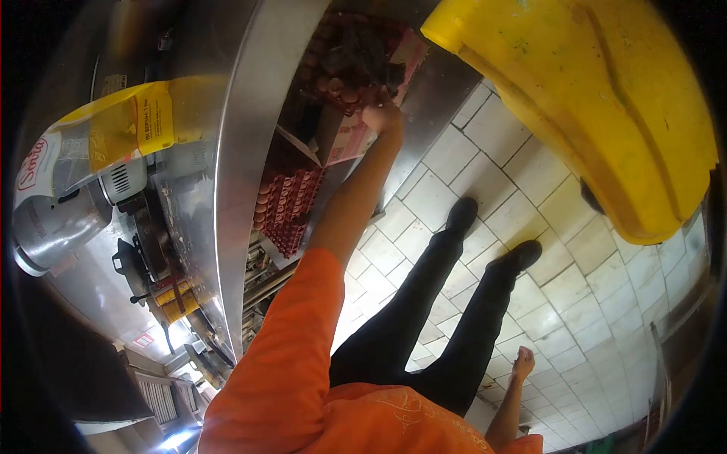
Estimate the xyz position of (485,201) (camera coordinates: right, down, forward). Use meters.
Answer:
(0.447, -0.080, 0.831)

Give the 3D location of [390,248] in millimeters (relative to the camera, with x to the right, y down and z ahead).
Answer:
(98, 133, 1167)

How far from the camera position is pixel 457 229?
0.90m

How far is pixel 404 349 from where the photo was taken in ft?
1.62

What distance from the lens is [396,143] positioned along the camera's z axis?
0.38 meters

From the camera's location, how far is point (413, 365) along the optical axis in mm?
1397

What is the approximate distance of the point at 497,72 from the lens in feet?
0.57

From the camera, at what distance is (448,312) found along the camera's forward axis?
1.12m

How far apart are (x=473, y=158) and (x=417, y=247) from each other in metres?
0.49

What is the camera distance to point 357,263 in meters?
1.35

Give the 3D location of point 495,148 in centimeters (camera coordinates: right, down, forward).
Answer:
(45.6, -27.0, 73.8)

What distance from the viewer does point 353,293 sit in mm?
1449

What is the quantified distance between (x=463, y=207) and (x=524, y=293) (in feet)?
1.67

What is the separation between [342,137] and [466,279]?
2.665 feet

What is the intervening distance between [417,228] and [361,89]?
2.320ft

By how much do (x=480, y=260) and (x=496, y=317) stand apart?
17.04 inches

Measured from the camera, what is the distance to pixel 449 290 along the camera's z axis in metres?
1.07

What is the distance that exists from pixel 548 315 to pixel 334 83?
4.177 feet
